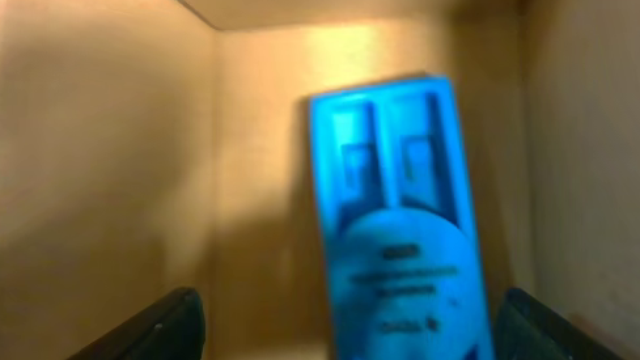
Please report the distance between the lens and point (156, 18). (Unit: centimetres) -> 15.2 cm
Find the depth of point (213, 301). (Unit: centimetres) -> 18.1 cm
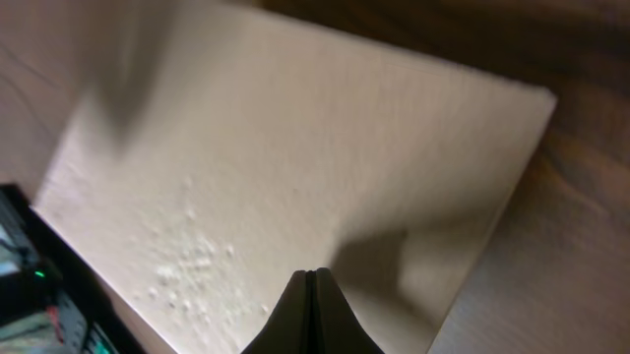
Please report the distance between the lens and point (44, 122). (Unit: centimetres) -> 43.6 cm
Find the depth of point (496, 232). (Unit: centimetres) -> 18.3 cm
